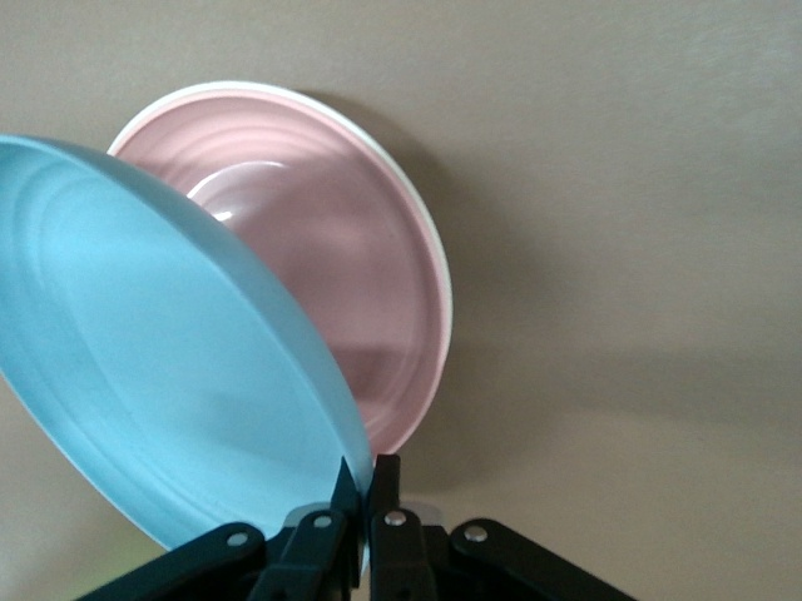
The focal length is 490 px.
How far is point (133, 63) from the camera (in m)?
0.238
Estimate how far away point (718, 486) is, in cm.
23.3
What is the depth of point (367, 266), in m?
0.227
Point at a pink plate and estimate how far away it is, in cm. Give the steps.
Position in the image: (298, 182)
Endpoints: (191, 88), (440, 371)
Size in pixels = sqrt((440 - 191)**2 + (371 - 88)**2) = 377 px
Real size ~ 15.8 cm
Depth = focal length * real size / size in pixels = 490 * 15.8 / 377 = 20.5 cm
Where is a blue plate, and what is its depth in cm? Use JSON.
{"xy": [157, 351], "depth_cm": 18.1}
